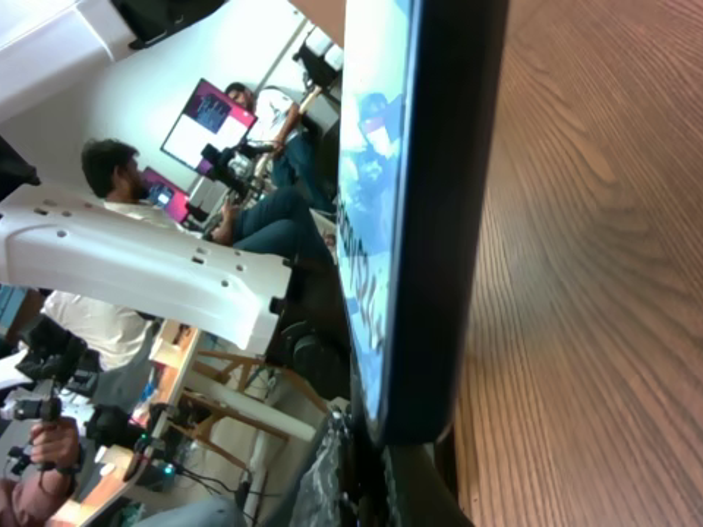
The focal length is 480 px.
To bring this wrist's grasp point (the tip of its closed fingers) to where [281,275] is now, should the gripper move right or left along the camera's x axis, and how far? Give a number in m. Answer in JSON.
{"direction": "left", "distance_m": 0.057}

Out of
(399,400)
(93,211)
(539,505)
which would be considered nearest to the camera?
(399,400)

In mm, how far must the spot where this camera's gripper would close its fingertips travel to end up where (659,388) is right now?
247

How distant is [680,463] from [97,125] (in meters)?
3.868

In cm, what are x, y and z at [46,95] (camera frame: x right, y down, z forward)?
(-15.8, -8.7, 25.4)

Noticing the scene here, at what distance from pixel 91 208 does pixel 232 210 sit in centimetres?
173.6

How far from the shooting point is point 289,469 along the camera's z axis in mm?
2221

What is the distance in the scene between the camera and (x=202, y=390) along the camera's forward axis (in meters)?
2.082

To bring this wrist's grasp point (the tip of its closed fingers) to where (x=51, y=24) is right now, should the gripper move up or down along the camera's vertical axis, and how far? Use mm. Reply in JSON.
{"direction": "up", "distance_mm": 145}

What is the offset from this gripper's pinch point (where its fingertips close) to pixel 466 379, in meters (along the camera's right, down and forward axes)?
(0.093, 0.065, 0.306)

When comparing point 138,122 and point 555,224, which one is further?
point 138,122

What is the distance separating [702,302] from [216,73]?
362.0 cm

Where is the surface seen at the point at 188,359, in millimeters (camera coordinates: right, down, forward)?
(-483, 286, 1448)

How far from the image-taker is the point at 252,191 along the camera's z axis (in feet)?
7.161

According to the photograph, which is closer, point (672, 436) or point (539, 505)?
point (672, 436)

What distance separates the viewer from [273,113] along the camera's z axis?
353.8 centimetres

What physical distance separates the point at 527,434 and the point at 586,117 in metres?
0.319

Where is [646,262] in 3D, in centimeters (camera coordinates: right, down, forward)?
(20.5, 0.0, 31.6)

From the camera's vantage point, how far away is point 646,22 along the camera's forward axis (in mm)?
463

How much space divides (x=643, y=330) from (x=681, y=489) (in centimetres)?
9.7

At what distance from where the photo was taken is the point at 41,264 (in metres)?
0.324

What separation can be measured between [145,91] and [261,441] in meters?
2.485

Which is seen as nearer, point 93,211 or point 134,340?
point 93,211

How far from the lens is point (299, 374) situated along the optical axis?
0.360 meters

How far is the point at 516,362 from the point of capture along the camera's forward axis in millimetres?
366

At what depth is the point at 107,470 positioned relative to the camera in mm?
1362

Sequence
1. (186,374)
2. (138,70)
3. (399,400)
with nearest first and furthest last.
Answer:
(399,400)
(186,374)
(138,70)
